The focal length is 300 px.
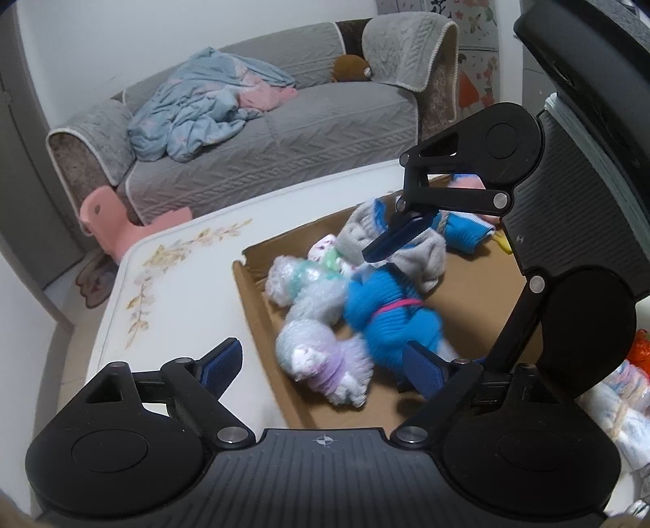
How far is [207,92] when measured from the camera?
39.56 inches

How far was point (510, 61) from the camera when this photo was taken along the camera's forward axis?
1.092m

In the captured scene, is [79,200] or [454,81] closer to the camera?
[79,200]

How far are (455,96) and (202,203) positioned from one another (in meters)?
1.142

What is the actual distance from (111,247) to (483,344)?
963 mm

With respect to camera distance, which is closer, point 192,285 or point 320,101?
point 192,285

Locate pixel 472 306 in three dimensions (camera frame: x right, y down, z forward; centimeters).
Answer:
(12.5, 2.6, 23.4)

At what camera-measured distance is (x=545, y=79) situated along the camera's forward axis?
944 millimetres

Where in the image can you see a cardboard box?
(260, 308)

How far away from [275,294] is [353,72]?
1.429 metres

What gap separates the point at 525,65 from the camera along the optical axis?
1.017 m

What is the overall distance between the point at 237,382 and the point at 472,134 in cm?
23.7

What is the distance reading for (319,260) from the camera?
10.61 inches

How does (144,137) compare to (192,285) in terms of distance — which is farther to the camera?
(144,137)

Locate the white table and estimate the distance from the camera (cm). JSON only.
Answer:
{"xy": [183, 264], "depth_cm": 35.8}

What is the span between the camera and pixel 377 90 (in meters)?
1.088

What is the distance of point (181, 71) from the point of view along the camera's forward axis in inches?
41.90

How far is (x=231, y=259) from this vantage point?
344 mm

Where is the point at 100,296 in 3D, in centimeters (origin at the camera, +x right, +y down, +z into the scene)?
(-105.0, 9.7, 115.6)
